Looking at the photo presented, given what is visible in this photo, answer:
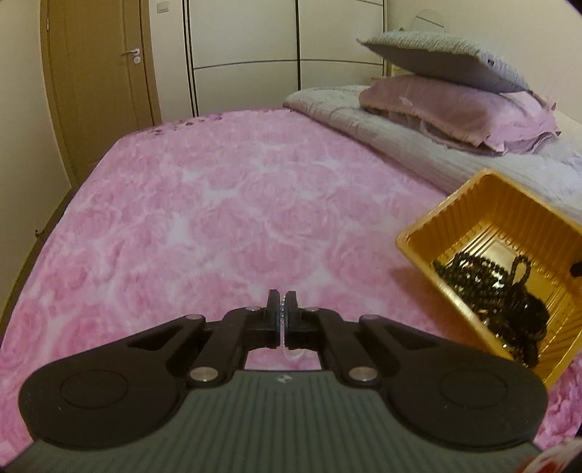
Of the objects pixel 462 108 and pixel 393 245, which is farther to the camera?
pixel 462 108

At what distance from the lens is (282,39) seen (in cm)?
175.9

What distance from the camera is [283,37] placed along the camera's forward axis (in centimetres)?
175.1

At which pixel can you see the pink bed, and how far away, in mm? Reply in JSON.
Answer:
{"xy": [226, 218], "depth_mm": 446}

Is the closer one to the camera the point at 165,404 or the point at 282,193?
the point at 165,404

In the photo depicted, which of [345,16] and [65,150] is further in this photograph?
[345,16]

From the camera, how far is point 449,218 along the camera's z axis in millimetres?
318

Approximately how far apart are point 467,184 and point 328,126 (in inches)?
26.64

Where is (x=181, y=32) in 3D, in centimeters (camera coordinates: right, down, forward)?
(-74.1, -142.6, 147.1)

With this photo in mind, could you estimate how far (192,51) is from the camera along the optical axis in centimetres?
161.6

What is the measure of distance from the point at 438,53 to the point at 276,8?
1.798 meters

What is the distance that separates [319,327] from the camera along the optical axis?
0.307 feet

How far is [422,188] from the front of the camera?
0.537m

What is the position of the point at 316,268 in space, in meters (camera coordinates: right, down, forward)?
(0.042, 0.049, 0.347)

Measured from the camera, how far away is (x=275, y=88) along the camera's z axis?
1978 millimetres

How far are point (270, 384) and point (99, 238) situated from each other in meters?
0.451

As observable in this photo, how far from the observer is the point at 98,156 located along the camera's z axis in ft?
5.589

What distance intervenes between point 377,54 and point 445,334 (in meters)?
0.760
